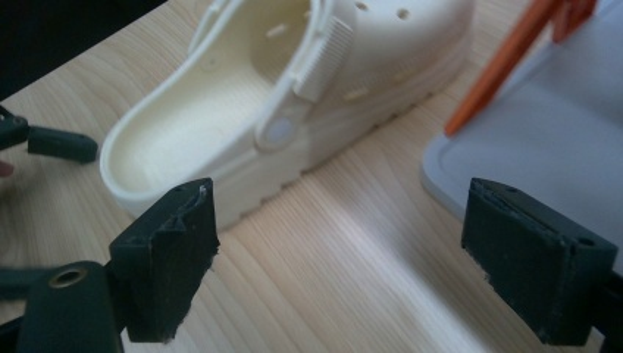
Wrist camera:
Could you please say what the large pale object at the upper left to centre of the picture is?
A cream-coloured clog shoe
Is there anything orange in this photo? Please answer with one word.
Yes
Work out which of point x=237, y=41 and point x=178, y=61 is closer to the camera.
Point x=237, y=41
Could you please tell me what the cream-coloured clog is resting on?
The clog is resting on a surface with a light wood grain.
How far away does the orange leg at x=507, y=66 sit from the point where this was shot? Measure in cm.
16.8 cm
